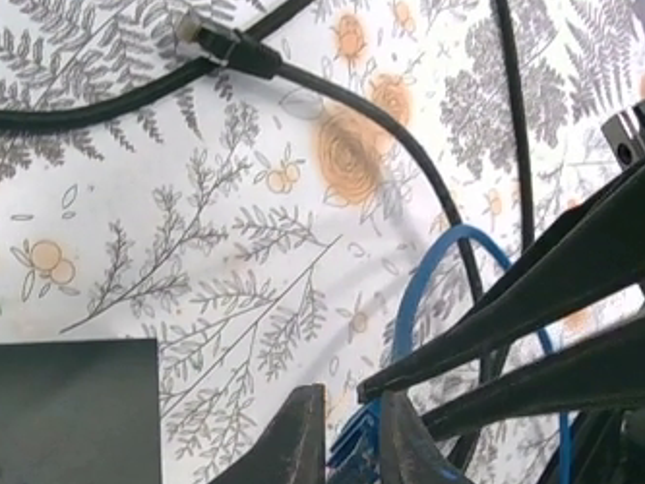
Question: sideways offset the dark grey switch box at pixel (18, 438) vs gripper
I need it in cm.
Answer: 9.5 left

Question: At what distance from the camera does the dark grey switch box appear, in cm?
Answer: 21.3

